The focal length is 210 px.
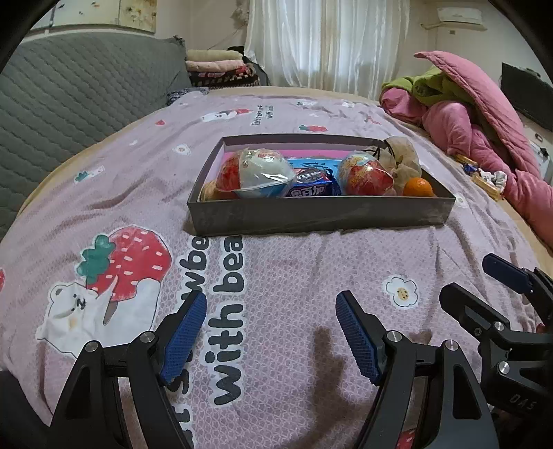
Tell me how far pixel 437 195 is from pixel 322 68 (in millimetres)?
2773

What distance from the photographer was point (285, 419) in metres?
0.09

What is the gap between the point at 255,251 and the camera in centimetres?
17.8

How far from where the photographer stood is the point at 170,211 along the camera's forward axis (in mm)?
223

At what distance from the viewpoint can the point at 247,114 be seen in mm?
548

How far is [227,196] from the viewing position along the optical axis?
176mm

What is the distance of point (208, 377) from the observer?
102mm

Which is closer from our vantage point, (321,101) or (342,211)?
(342,211)

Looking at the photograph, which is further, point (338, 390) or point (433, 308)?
point (433, 308)

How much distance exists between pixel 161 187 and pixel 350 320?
281 millimetres

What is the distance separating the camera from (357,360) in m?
0.08

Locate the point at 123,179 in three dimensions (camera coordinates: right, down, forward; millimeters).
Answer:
(-244, -94, 277)

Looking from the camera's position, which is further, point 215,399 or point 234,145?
point 234,145

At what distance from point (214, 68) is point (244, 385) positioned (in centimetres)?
203.7

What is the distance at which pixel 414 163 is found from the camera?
21.1cm

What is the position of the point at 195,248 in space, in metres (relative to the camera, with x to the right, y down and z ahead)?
(-0.067, 0.010, 0.176)

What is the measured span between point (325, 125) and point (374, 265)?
0.47 meters
